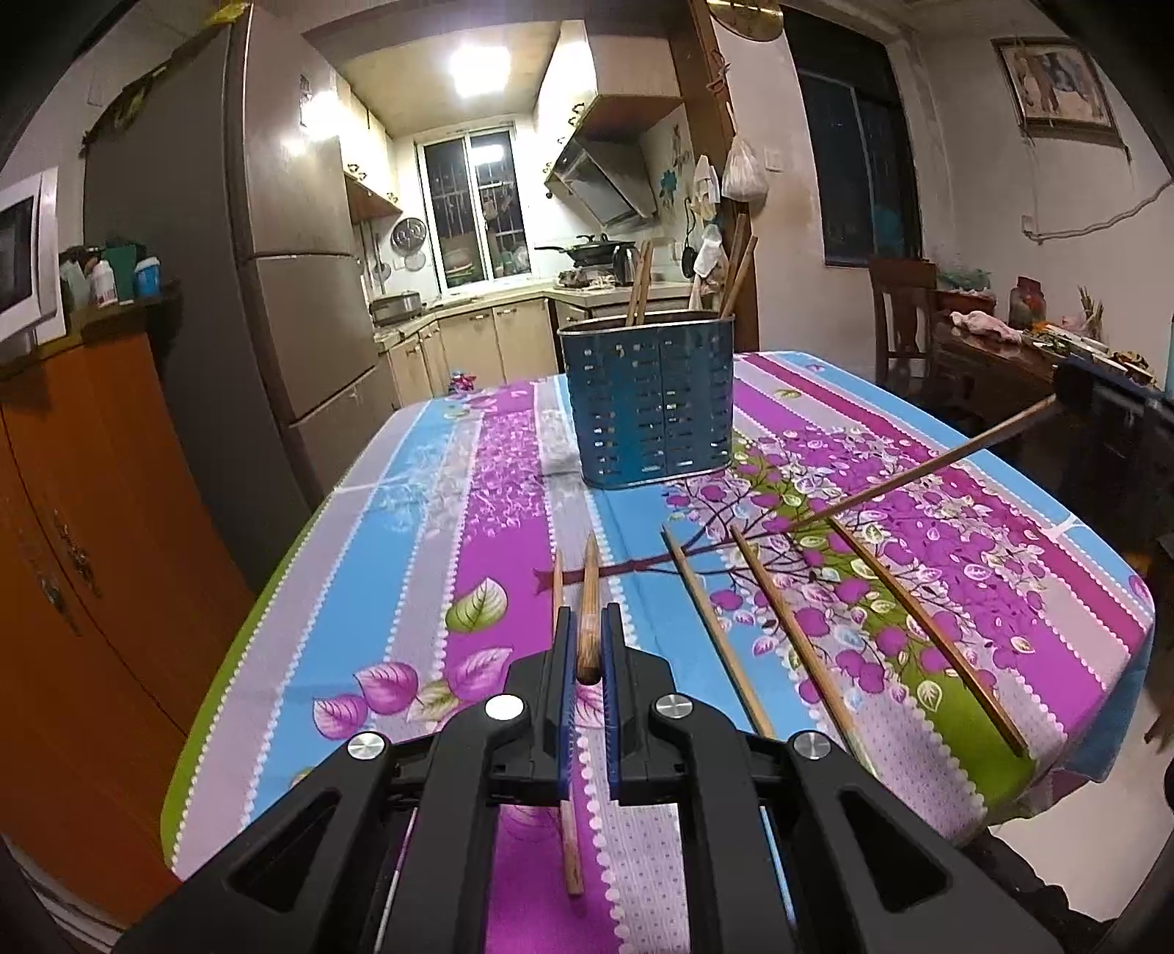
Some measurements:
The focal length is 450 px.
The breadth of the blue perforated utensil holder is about 14.2 cm.
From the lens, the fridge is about 71.1 cm away.
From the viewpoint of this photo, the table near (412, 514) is 41.4 cm away.
